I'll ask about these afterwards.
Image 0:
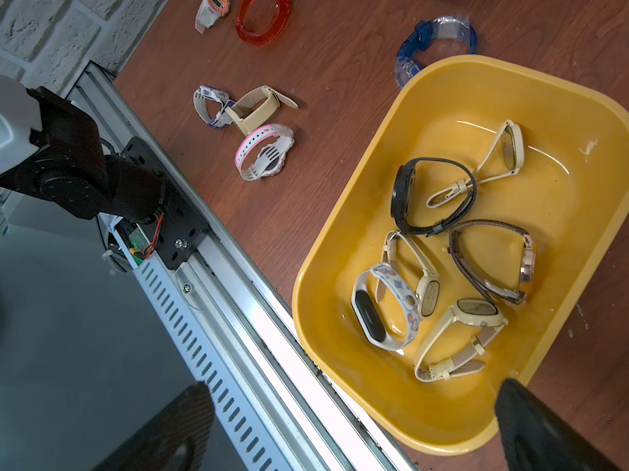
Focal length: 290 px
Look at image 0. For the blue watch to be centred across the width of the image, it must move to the left.
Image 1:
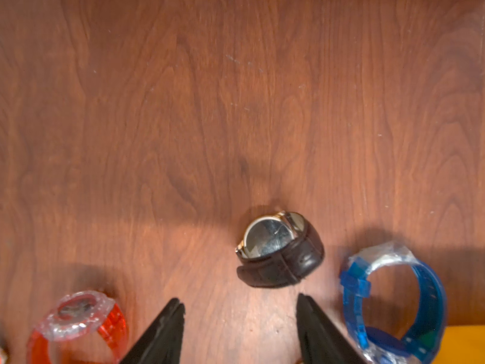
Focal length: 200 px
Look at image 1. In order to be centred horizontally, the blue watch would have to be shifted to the left.
